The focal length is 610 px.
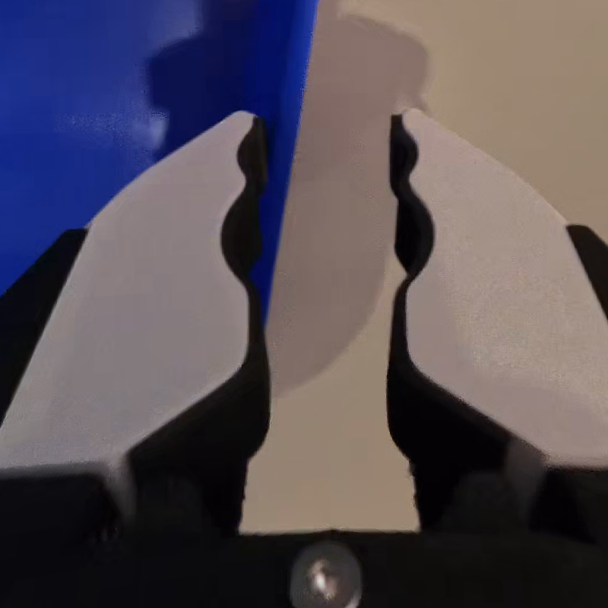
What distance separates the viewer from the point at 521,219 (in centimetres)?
9.5

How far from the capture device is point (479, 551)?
59 mm

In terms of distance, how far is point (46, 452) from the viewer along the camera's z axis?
2.81 inches

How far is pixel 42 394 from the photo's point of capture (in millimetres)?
76

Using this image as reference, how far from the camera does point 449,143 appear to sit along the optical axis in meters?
0.111

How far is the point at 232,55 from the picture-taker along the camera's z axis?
0.694 feet

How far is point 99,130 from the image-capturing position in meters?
0.223

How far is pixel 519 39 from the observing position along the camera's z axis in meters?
0.215

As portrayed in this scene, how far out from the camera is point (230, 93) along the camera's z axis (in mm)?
218
